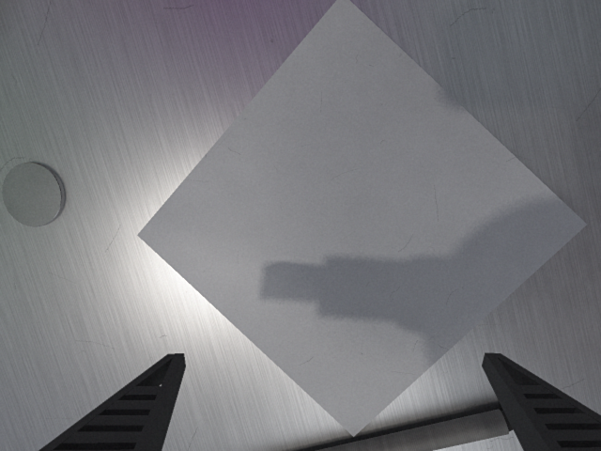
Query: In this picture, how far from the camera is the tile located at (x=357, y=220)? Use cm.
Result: 14.4 cm
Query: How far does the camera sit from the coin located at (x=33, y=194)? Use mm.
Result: 156 mm
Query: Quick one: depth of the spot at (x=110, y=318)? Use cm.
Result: 16.2 cm
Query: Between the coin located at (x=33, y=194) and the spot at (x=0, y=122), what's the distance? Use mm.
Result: 29 mm
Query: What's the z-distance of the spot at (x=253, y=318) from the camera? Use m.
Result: 0.153 m
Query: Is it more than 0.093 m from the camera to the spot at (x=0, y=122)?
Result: Yep
